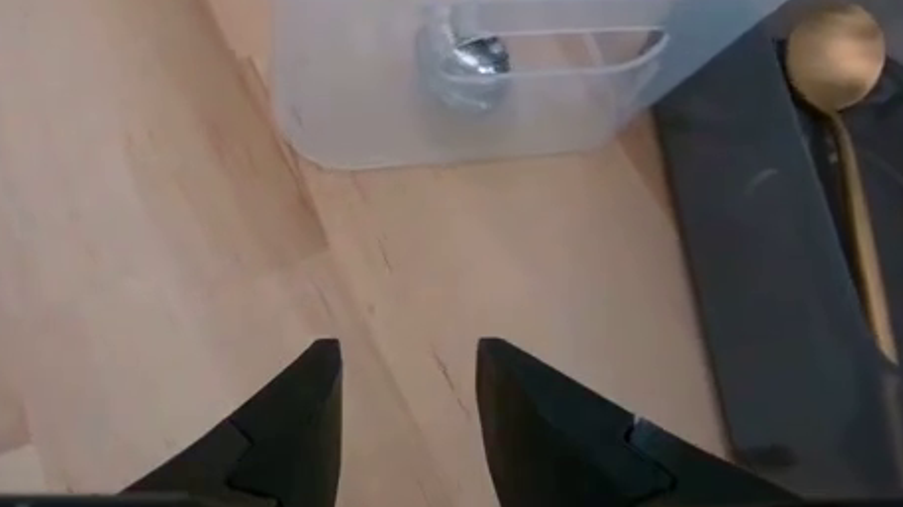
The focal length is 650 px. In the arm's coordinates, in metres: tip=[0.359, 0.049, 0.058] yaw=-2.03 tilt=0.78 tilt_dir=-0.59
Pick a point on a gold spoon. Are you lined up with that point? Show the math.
Gold spoon: at (834, 50)
Where the gripper would land if lowered vertically: (362, 424)
Offset right in the image ≈ 0.171 m
Offset up in the image ≈ 0.133 m
Image right, in the arm's axes = (cos(yaw), sin(yaw)) = (cos(-2.03), sin(-2.03)) = (-0.443, -0.896)
Image up, in the arm's axes = (-sin(yaw), cos(yaw)) = (0.896, -0.443)
Move = offset right * image right + offset up * image up = 0.171 * (-0.443, -0.896) + 0.133 * (0.896, -0.443) = (0.043, -0.212) m
Target = tip + move = (0.359, 0.049) + (0.043, -0.212) = (0.402, -0.163) m
Distance to move = sqrt(0.043^2 + (-0.212)^2) = 0.216 m
Lined up (within 0.02 m)? 0.216 >= 0.02, so no
